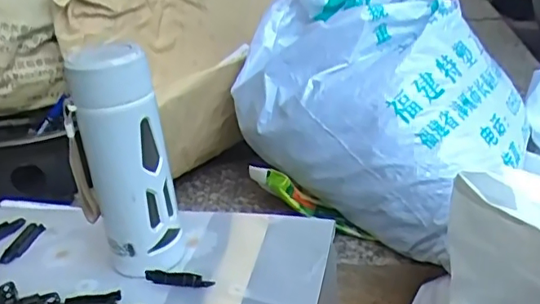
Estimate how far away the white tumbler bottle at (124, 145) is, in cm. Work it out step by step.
Edge pixels: (102, 44), (155, 268)
Real size ≈ 20.9 cm
Size in pixels = sqrt((155 - 102)^2 + (268 - 44)^2) = 230 px
Focal length ≈ 570 px
Depth = focal length * real size / size in pixels = 570 * 20.9 / 230 = 51.8 cm
